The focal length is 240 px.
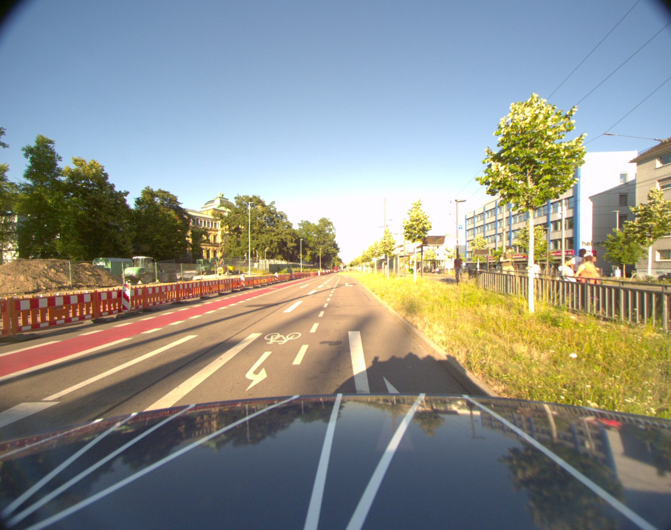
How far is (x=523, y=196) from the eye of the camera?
5.63 meters

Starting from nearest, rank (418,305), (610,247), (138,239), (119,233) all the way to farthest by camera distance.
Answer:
(418,305) → (610,247) → (119,233) → (138,239)

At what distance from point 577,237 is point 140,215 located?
2804 inches

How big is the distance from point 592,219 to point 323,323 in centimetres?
5178

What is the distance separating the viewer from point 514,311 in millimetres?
6305

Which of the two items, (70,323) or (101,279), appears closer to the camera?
(70,323)

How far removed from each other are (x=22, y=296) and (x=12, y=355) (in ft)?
42.4

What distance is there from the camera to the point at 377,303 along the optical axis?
10684mm

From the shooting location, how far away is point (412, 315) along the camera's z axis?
7.39 meters

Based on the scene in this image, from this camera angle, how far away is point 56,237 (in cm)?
3141

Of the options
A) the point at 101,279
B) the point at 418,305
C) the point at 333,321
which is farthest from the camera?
the point at 101,279

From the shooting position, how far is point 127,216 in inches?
1595

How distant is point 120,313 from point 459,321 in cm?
1192

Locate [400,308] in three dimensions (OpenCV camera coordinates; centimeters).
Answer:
(231, 154, 853)

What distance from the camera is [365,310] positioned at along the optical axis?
31.1 feet

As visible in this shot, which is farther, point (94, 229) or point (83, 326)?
point (94, 229)

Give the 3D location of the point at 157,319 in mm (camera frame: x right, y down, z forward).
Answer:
(-6842, 2097, 9530)

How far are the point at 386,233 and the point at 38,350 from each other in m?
23.8

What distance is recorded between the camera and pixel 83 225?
117 ft

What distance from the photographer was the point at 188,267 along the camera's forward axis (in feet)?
166

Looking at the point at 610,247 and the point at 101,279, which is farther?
the point at 610,247

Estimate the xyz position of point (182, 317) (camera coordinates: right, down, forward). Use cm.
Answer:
(-591, 204, 953)

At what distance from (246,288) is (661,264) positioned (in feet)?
154
